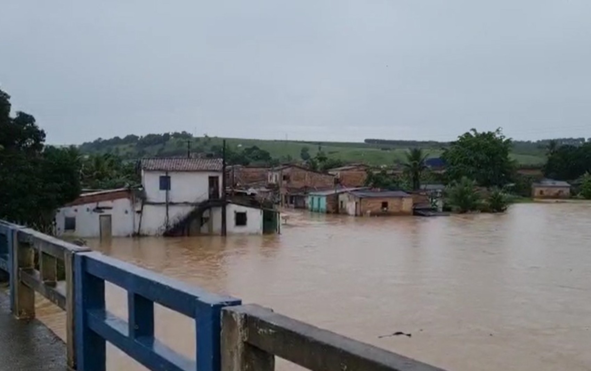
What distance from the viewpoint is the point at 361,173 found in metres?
76.6

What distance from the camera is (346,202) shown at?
5741 cm

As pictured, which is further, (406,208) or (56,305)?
(406,208)

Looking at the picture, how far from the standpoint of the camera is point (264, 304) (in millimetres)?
17797

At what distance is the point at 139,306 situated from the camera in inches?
128

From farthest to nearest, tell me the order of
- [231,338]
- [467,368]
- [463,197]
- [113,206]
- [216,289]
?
[463,197] → [113,206] → [216,289] → [467,368] → [231,338]

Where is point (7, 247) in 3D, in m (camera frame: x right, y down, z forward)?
(-2.85, 0.62, 6.53)

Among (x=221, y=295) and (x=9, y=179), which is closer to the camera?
(x=221, y=295)

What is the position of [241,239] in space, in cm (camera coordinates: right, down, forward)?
(-292, 292, 3594)

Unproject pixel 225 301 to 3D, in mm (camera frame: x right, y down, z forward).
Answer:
(-275, 453, 2580)

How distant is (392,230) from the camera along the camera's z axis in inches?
1697

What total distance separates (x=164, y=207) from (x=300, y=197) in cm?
2974

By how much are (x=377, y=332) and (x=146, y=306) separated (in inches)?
486

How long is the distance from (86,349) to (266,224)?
35550mm

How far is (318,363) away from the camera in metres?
2.04

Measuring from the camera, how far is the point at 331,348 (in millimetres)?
1987

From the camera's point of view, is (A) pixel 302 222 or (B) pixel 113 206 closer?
(B) pixel 113 206

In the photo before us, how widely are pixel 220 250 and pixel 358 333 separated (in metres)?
17.4

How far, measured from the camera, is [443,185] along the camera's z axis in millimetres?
74750

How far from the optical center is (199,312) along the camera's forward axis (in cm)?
263

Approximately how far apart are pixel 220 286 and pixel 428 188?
51864 millimetres

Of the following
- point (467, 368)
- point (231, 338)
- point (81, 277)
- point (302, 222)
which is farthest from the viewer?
point (302, 222)

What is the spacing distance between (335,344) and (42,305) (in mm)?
9254
